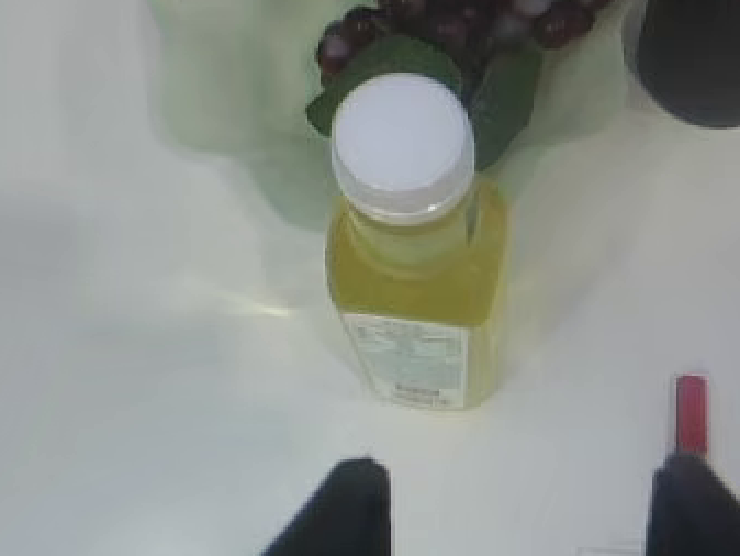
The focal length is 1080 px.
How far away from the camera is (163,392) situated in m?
0.491

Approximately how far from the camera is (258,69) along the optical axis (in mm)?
528

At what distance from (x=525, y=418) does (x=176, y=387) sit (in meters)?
0.154

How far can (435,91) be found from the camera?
29.9 centimetres

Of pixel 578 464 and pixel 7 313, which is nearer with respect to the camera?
pixel 578 464

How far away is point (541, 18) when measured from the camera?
46.2 cm

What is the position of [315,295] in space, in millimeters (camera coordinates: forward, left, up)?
(498, 25, -8)

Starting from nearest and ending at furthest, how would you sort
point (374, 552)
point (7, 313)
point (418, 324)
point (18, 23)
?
1. point (374, 552)
2. point (418, 324)
3. point (7, 313)
4. point (18, 23)

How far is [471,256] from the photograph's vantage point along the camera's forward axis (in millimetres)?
345

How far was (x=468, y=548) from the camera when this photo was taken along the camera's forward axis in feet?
1.485

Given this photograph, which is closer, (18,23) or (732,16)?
(732,16)

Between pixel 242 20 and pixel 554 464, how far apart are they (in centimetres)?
25.5

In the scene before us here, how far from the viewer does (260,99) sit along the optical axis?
0.521 m

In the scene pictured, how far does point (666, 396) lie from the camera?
0.465m

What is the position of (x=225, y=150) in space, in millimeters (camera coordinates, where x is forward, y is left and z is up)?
(466, 61, 54)

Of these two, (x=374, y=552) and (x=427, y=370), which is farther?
(x=427, y=370)

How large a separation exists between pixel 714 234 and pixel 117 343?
0.906 feet

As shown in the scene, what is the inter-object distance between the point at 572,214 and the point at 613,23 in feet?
0.294

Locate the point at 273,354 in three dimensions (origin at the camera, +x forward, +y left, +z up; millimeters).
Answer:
(491, 42, -34)

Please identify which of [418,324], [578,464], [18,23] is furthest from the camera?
[18,23]

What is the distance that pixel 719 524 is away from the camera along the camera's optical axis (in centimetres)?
9.7

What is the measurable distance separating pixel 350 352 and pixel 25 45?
23.0cm

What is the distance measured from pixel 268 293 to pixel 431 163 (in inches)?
8.65
